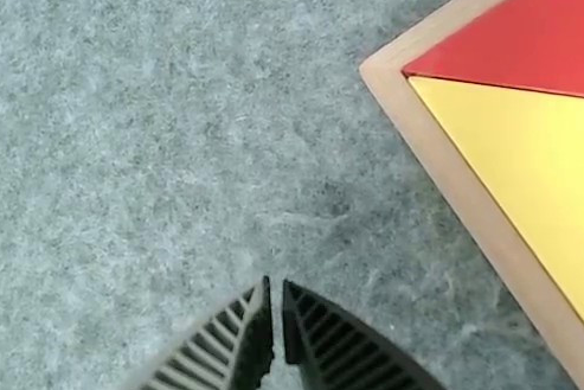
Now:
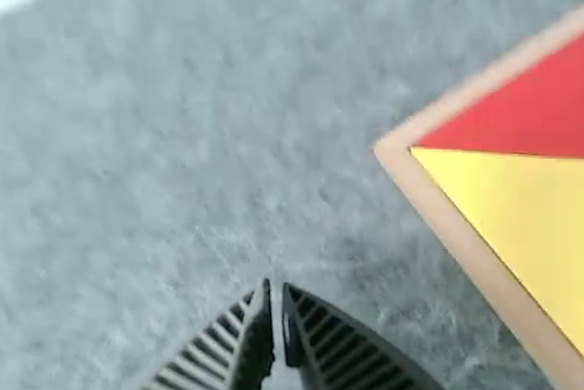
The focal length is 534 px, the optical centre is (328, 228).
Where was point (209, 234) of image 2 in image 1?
[163, 173]
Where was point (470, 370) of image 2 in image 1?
[467, 337]
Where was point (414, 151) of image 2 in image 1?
[407, 76]
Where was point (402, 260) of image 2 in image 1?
[392, 211]
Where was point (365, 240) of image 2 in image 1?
[349, 185]
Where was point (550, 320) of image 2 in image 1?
[557, 287]
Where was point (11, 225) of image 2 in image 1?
out of view
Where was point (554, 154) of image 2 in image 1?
[572, 89]
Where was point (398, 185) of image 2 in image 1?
[387, 119]
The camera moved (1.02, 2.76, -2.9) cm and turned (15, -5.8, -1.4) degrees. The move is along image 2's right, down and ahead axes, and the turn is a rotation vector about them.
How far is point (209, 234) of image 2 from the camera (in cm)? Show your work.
Match in image 1: (163, 173)
Lens distortion: small
With the camera's turn undone = (163, 173) rotated by (-15, 5.8, 1.4) degrees = (220, 310)
Shift in y = 310 - 234 = 76 px
Pixels from centre = 310 - 228 = 82 px
Depth = (focal length * move down - pixels from centre * move ahead) / shift = (534 * 2.76 - 82 * (-2.9)) / 76 = (1473.84 - (-237.8)) / 76 = 1711.64 / 76 = 22.5 cm
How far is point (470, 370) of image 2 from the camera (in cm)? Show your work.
Match in image 1: (467, 337)
Lens distortion: small
With the camera's turn undone = (467, 337) rotated by (-15, 5.8, 1.4) degrees = (539, 506)
Shift in y = 506 - 370 = 136 px
Pixels from centre = 506 - 228 = 278 px
Depth = (focal length * move down - pixels from centre * move ahead) / shift = (534 * 2.76 - 278 * (-2.9)) / 136 = (1473.84 - (-806.2)) / 136 = 2280.04 / 136 = 16.8 cm
